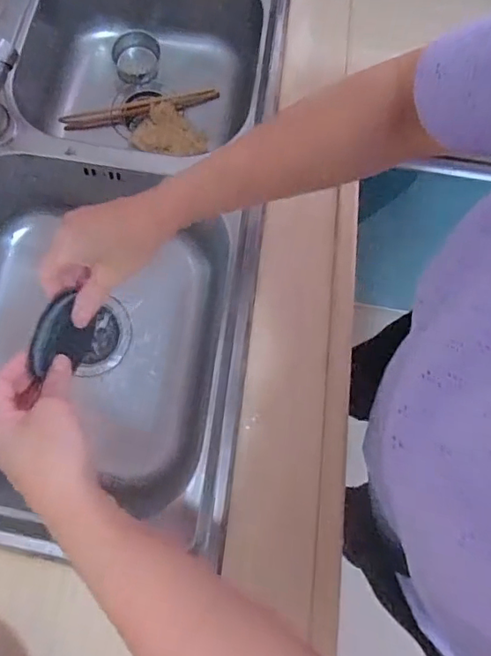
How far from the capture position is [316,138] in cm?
37.9

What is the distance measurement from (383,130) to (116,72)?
1.607 ft

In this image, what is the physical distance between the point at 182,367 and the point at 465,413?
1.364 ft

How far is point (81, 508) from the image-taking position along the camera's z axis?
0.353 metres

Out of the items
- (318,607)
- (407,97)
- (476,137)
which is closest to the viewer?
(476,137)

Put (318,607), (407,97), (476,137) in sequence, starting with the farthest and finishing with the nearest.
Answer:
(318,607) > (407,97) > (476,137)

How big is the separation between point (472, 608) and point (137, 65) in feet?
2.355

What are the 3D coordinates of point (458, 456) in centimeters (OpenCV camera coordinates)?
(10.6, 5.8, 31.3)

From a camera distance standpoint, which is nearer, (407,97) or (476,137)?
(476,137)

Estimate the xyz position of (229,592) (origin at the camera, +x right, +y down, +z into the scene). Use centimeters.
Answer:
(-1.7, 14.8, 35.7)

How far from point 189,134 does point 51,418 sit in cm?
44.8

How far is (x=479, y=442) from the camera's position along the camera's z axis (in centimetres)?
29.9

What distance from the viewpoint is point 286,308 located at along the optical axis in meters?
0.498

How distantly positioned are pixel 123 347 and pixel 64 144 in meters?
0.269

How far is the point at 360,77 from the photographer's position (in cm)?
35.4

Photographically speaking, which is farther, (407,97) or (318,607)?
(318,607)

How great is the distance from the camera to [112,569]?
34.0cm

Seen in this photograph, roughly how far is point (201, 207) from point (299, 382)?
19.1 centimetres

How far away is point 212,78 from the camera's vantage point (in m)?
0.699

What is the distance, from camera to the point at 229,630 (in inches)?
13.26

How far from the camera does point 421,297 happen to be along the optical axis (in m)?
0.389

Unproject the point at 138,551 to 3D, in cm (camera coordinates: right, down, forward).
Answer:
(-7.2, 12.8, 35.2)
